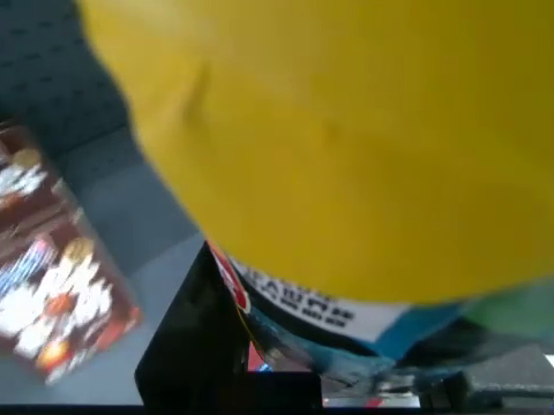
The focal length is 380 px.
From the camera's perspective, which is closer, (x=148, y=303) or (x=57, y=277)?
(x=57, y=277)

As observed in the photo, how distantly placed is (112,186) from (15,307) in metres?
0.249

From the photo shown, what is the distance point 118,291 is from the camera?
0.303 meters

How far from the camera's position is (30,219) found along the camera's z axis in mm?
232

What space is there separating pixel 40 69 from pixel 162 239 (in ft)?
0.684

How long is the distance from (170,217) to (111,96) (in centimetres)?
16.1

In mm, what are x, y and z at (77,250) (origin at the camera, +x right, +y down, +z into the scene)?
(-130, 28, 255)

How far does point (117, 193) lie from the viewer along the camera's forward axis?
0.466 m

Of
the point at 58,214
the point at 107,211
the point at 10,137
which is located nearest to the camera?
the point at 58,214

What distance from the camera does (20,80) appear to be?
387 mm

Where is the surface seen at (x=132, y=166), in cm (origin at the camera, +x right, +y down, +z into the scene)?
(-18.4, -5.3, 49.8)

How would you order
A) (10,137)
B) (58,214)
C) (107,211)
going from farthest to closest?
(107,211) → (10,137) → (58,214)

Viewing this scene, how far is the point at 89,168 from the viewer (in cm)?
48.5

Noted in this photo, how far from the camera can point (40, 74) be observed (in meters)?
0.396

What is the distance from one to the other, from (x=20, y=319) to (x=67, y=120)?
0.855 feet

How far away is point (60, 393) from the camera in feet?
1.016

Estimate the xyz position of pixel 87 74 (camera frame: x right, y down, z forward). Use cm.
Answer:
(-20.5, -14.5, 42.4)

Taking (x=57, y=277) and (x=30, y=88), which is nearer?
(x=57, y=277)

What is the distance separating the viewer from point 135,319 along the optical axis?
340 mm

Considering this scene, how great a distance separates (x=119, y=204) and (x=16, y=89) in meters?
0.150

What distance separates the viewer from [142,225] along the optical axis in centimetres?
43.0

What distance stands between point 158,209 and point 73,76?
166mm
